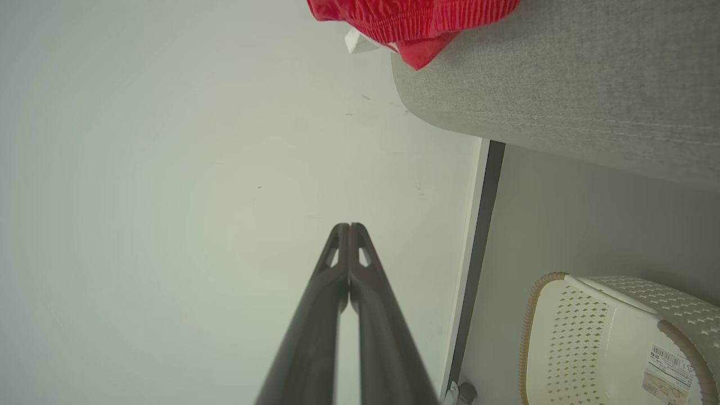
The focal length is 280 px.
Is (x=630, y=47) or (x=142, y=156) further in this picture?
(x=142, y=156)

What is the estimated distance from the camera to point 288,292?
0.753 meters

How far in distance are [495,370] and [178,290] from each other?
0.907 meters

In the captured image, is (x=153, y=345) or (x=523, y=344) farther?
(x=153, y=345)

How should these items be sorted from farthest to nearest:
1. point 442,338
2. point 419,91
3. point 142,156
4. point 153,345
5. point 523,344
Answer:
point 442,338, point 153,345, point 142,156, point 523,344, point 419,91

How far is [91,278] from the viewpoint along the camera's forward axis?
0.642 m

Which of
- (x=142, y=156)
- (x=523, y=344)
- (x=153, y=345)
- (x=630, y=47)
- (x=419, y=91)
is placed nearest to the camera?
(x=630, y=47)

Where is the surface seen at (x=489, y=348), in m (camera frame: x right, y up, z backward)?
(0.385, -0.373, -0.807)

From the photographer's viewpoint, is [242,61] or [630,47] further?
[242,61]

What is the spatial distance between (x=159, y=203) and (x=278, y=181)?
268 mm

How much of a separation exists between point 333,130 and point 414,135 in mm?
177

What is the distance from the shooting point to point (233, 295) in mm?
731

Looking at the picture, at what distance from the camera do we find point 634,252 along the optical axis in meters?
0.396

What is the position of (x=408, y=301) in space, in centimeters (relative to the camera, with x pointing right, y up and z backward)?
(14.4, -23.3, -82.2)

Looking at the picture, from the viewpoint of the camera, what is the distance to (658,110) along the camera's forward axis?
106 millimetres

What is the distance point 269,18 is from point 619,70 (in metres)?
0.547

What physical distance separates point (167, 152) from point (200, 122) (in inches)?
3.78

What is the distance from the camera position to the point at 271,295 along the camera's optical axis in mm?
749

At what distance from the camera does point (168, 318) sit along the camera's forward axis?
2.400ft

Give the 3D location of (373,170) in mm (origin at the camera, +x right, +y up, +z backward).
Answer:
(30, 123, -630)

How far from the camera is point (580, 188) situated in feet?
1.555

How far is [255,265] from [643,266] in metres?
0.760

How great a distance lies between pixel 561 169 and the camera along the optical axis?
0.506m
